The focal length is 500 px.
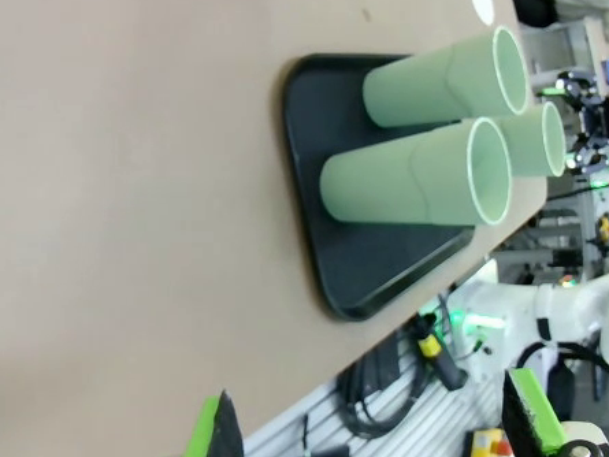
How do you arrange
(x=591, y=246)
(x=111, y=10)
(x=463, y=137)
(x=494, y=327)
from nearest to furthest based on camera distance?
(x=111, y=10) → (x=463, y=137) → (x=494, y=327) → (x=591, y=246)

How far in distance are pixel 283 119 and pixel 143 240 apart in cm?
17.1

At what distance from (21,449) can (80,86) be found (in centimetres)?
23.9

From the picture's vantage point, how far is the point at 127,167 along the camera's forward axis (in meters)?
0.329

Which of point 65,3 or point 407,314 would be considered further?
point 407,314

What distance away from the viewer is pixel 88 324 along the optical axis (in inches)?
11.96

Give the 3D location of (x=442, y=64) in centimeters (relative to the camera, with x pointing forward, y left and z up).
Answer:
(44.0, -12.9, 15.4)

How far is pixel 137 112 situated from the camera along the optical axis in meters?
0.333

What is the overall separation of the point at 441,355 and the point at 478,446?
1.035 feet

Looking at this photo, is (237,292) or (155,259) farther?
(237,292)

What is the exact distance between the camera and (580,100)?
23.87 inches

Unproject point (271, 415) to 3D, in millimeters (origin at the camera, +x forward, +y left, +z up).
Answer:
(412, 30, -162)

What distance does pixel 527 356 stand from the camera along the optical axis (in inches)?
35.00

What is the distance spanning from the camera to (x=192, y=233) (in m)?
0.366

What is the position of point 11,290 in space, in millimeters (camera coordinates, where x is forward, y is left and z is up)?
(267, 179, -39)

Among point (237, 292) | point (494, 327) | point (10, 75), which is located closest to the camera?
point (10, 75)

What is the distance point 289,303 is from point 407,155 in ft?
0.534

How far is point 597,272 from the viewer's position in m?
2.081

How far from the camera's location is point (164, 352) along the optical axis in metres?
0.344

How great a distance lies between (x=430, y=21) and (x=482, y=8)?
225mm

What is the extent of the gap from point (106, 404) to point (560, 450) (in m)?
0.297

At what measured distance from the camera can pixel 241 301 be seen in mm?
396

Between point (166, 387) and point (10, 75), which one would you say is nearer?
point (10, 75)
